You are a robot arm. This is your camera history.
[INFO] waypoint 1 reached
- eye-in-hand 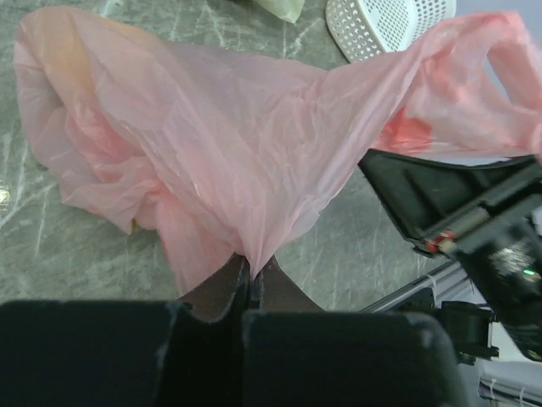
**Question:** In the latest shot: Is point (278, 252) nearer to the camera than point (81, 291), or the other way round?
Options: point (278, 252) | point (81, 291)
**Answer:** point (81, 291)

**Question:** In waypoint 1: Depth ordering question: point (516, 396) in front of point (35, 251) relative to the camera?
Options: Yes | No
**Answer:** No

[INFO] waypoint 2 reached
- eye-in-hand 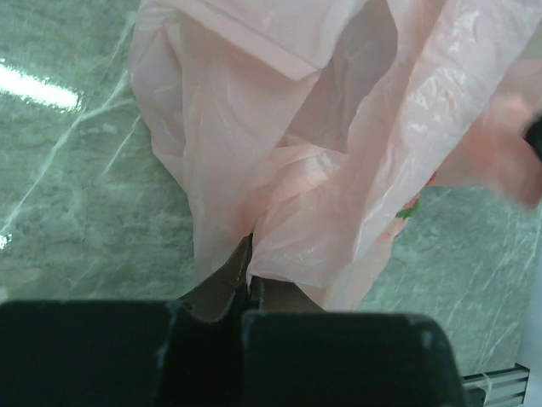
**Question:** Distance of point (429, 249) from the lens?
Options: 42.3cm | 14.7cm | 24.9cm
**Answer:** 42.3cm

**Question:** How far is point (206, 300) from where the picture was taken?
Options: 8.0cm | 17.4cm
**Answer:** 8.0cm

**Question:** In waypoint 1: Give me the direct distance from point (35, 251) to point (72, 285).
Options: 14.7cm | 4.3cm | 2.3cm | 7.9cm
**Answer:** 4.3cm

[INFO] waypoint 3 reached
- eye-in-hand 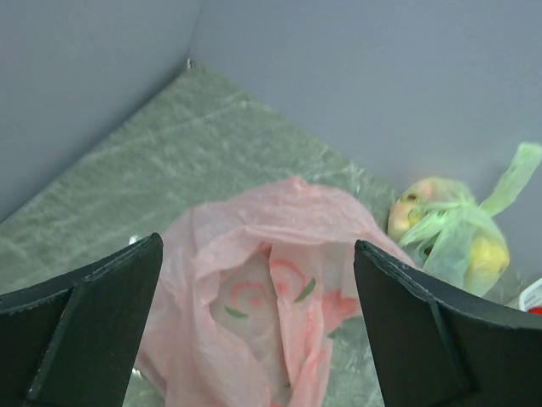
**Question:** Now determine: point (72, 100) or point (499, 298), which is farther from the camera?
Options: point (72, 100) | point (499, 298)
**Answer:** point (499, 298)

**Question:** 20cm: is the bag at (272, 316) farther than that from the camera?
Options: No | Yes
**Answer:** Yes

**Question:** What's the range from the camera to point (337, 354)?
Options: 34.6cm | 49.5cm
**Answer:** 49.5cm

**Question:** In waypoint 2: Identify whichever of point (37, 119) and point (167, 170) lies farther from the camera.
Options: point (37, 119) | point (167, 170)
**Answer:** point (167, 170)

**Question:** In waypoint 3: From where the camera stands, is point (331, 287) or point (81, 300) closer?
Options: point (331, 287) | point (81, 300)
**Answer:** point (81, 300)

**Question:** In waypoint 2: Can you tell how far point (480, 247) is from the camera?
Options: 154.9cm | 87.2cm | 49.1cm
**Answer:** 49.1cm

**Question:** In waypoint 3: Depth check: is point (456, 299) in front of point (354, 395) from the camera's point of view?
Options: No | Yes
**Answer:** Yes

